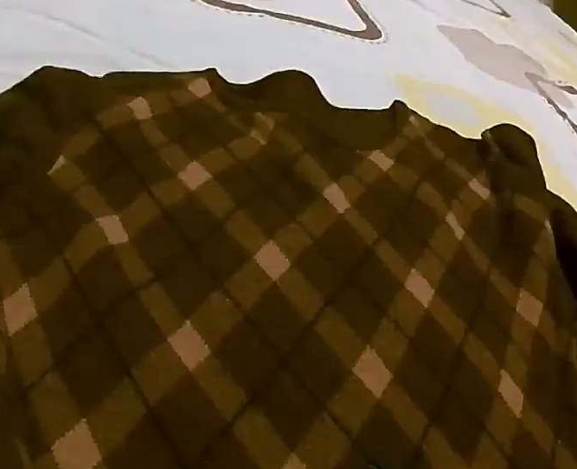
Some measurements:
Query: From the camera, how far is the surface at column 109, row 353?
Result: 20.3 cm
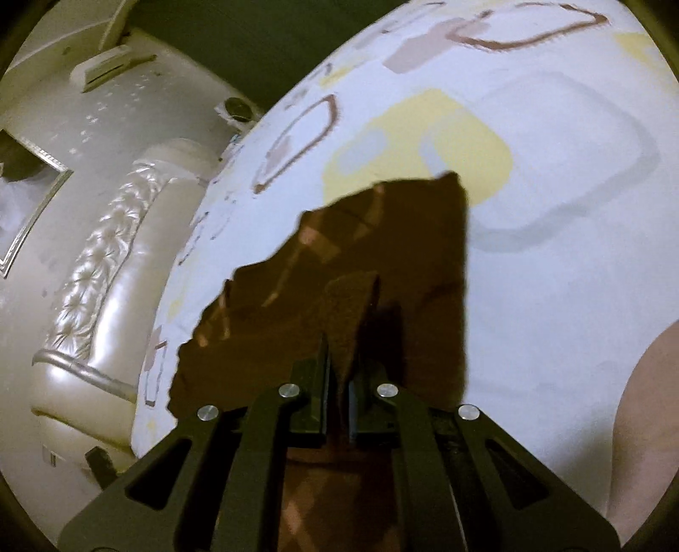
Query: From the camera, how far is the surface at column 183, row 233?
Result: 113.9 cm
